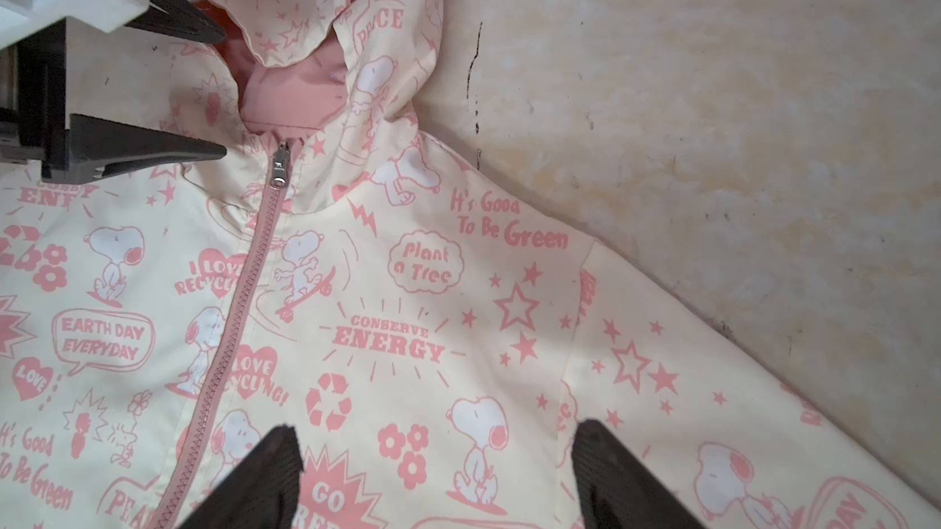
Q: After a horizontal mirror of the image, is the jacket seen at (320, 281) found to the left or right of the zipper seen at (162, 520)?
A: left
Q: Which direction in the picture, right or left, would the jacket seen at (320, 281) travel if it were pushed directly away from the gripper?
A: left
